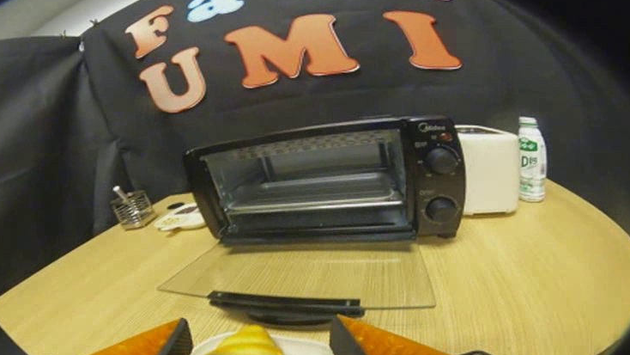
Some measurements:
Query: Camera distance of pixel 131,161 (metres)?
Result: 1.099 metres, roughly.
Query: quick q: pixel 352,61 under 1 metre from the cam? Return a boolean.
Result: true
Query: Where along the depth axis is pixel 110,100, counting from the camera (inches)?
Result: Roughly 39.1 inches from the viewpoint.
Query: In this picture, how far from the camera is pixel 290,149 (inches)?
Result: It's roughly 14.3 inches from the lens.
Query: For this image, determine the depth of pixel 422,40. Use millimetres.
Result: It's roughly 715 millimetres from the lens.
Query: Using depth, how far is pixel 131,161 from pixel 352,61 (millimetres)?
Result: That's roughly 1044 millimetres.
